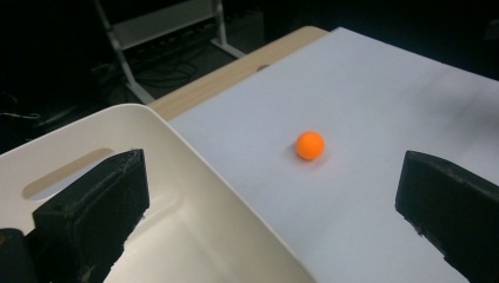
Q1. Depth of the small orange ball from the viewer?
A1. 35.4 centimetres

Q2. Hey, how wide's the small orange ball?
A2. 4.1 centimetres

